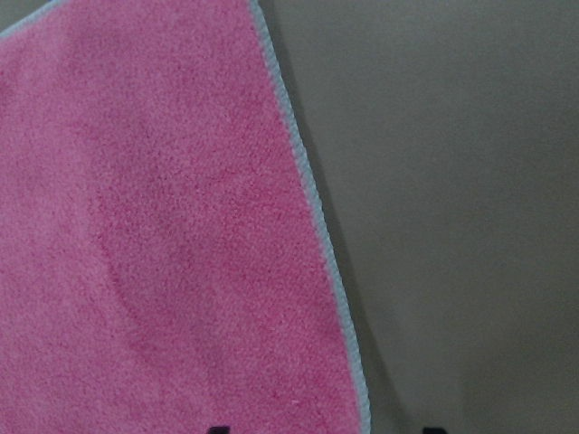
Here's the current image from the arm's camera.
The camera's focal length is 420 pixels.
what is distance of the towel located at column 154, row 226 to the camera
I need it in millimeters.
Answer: 192
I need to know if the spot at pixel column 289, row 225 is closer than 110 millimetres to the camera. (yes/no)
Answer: No.
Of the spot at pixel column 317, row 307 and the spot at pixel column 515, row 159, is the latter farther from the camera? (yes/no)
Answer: No.
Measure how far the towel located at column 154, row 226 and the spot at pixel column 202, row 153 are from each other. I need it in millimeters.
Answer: 41
